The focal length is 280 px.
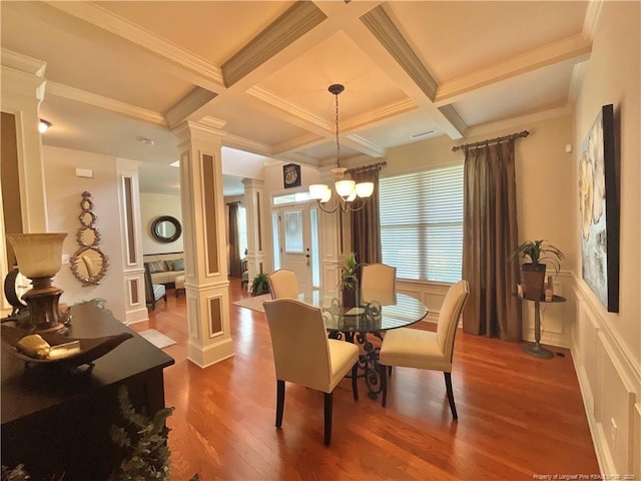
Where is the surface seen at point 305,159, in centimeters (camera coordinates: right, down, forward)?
(-24, -135, 478)

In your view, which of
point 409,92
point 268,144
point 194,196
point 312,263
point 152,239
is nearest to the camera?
point 409,92

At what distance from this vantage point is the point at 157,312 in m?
5.16

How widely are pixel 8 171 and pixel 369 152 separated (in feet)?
12.3

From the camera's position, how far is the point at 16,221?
1.86 metres

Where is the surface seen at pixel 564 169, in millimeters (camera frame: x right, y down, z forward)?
(2633, -762, 3070)

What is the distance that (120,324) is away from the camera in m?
1.54

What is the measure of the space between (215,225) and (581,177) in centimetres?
334

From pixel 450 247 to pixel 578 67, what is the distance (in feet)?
7.41

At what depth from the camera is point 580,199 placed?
89.3 inches

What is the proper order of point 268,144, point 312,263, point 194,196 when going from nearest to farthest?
point 194,196
point 268,144
point 312,263

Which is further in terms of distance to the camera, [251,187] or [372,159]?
[251,187]

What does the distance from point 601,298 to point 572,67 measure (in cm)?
185

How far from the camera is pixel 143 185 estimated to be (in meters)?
6.66

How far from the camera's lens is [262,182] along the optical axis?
682 cm

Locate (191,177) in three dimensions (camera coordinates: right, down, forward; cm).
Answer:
(-133, -65, 293)

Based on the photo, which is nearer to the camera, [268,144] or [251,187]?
[268,144]

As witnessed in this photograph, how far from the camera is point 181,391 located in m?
2.53

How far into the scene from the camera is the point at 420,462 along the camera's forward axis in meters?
1.68

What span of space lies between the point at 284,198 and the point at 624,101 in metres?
5.65

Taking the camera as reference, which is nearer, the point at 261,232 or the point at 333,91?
the point at 333,91

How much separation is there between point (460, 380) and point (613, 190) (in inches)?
76.6

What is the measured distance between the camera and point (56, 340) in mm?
1060
